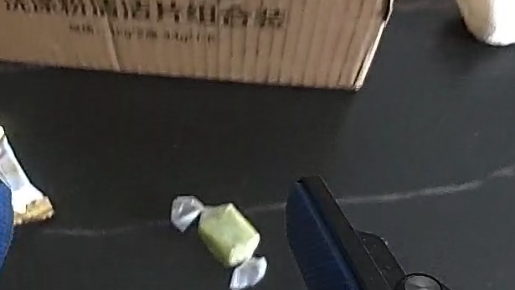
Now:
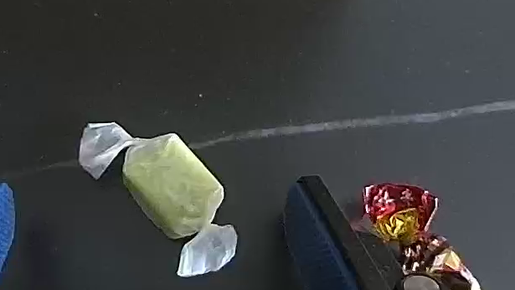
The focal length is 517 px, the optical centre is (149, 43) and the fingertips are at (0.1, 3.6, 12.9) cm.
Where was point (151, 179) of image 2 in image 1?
[215, 230]
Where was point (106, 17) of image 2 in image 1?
[185, 129]
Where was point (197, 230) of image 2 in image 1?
[242, 260]
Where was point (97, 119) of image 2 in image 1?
[182, 194]
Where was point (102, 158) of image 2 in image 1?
[185, 219]
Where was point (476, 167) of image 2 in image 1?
[422, 230]
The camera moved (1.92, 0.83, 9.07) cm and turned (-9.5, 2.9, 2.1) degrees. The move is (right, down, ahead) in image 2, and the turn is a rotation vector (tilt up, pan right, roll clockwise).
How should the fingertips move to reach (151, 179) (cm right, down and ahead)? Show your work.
Match in image 1: (215, 230)
Lens distortion: too large to triangulate
Estimated depth: about 12.5 cm
Right of the camera = (x - centre x) * depth / focal length = (151 - 149) * 12.5 / 517 = 0.0 cm
Down from the camera = (y - centre y) * depth / focal length = (179 - 43) * 12.5 / 517 = 3.3 cm
From the fingertips = (right, down, depth) - fingertips = (0.0, 3.3, 12.5) - (0.1, 3.6, 12.9) = (-0.1, -0.3, -0.4) cm
Between the fingers? yes
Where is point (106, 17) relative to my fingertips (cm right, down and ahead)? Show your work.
Match in image 1: (185, 129)
Lens distortion: small
Without the rotation = (185, 129) rotated by (9.5, -2.9, -2.1) degrees = (160, 42)
Disparity in x = 160 - 106 = 54 px
Pixels from centre = 160 - 149 = 11 px
Depth = (focal length * move right - pixels from centre * move ahead) / disparity = (517 * 1.92 - 11 * 9.07) / 54 = (992.64 - 99.77) / 54 = 892.87 / 54 = 16.5 cm
Right of the camera = (x - centre x) * depth / focal length = (106 - 149) * 16.5 / 517 = -1.4 cm
Down from the camera = (y - centre y) * depth / focal length = (17 - 43) * 16.5 / 517 = -0.8 cm
From the fingertips = (right, down, depth) - fingertips = (-1.4, -0.8, 16.5) - (0.1, 3.6, 12.9) = (-1.5, -4.4, 3.6) cm
Between the fingers? no
